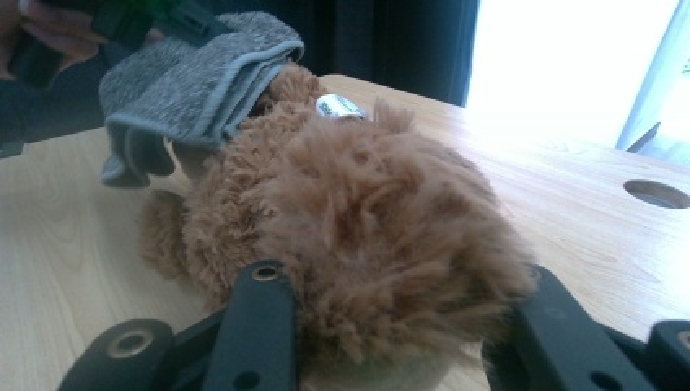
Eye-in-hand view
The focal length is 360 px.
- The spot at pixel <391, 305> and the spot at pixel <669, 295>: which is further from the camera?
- The spot at pixel <669, 295>
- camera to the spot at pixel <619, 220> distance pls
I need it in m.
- 0.292 metres
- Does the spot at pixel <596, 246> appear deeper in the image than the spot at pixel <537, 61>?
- No
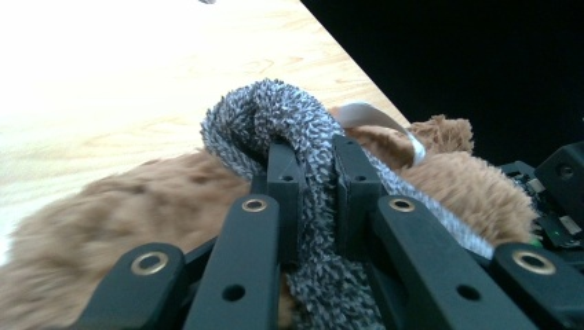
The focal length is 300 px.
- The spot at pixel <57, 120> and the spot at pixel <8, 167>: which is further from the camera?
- The spot at pixel <57, 120>
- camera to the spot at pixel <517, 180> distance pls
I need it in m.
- 0.189 metres
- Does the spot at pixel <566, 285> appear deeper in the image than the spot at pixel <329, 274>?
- No
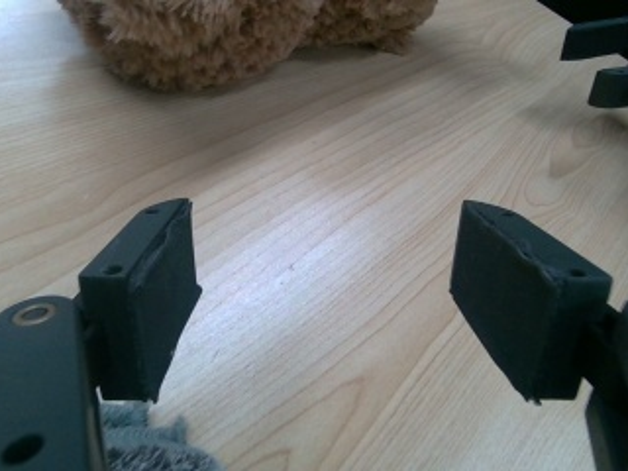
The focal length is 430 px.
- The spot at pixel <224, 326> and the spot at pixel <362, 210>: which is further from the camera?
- The spot at pixel <362, 210>
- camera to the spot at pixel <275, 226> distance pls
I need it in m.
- 0.198 metres
